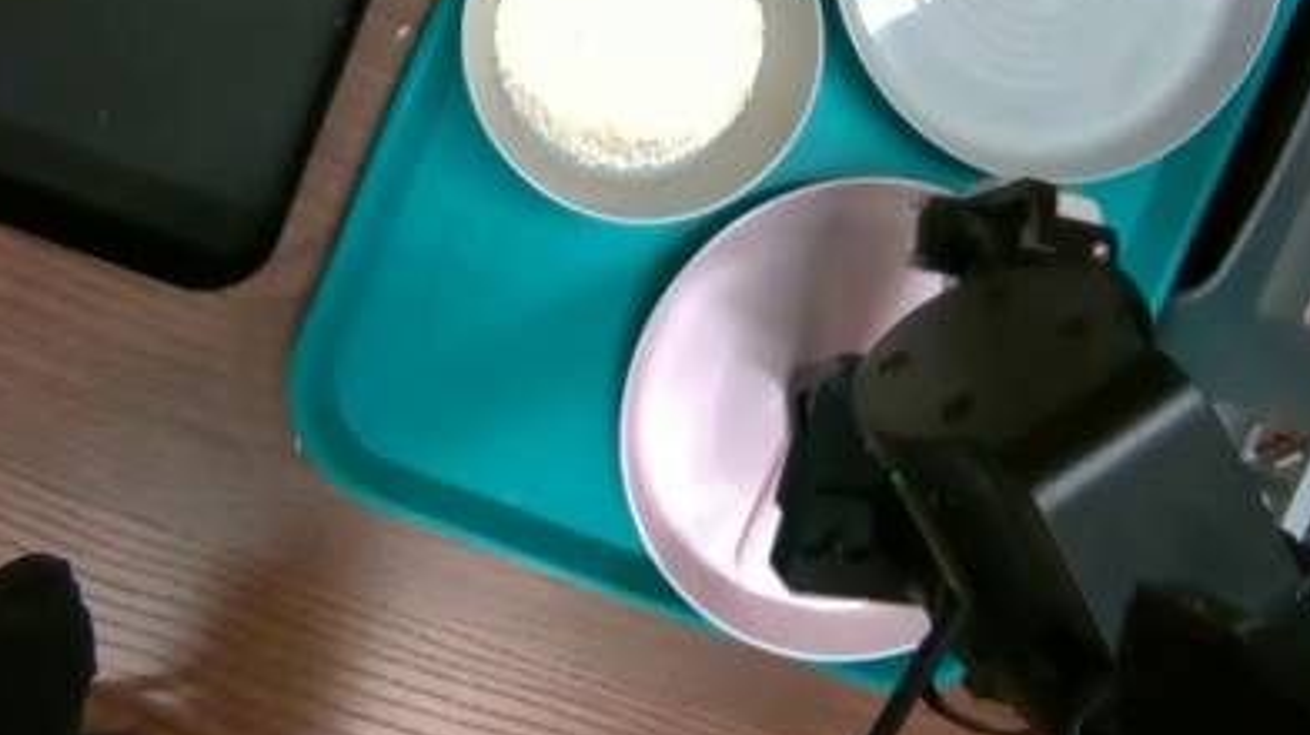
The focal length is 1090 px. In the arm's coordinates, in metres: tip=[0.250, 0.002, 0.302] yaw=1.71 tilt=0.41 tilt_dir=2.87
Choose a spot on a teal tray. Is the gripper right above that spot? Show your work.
Teal tray: at (486, 292)
Spot straight below the gripper: (458, 255)
Gap right in the image ≈ 0.010 m
Gap up in the image ≈ -0.014 m
Image right, in the arm's axes = (cos(yaw), sin(yaw)) = (cos(1.71), sin(1.71)) = (-0.139, 0.990)
Image up, in the arm's axes = (-sin(yaw), cos(yaw)) = (-0.990, -0.139)
Move = gap right * image right + gap up * image up = 0.010 * (-0.139, 0.990) + (-0.014) * (-0.990, -0.139) = (0.012, 0.012) m
Goal = tip + move = (0.250, 0.002) + (0.012, 0.012) = (0.262, 0.014) m
Length of the move = sqrt(0.012^2 + 0.012^2) = 0.017 m
Lined up (within 0.02 m)? 0.017 < 0.02, so yes
